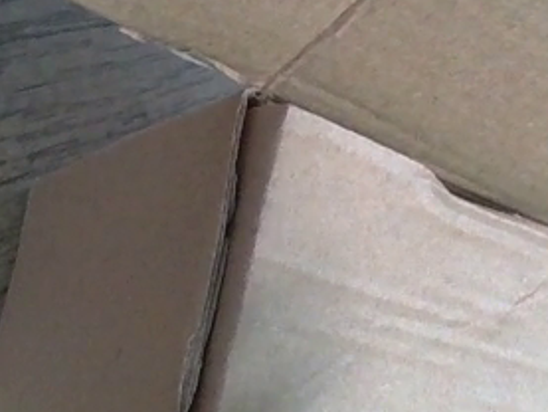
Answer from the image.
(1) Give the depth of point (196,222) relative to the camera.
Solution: 11.7cm.
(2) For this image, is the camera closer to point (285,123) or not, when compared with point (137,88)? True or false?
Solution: True.
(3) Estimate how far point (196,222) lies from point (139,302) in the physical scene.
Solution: 1.9cm.
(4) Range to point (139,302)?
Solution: 12.6cm.
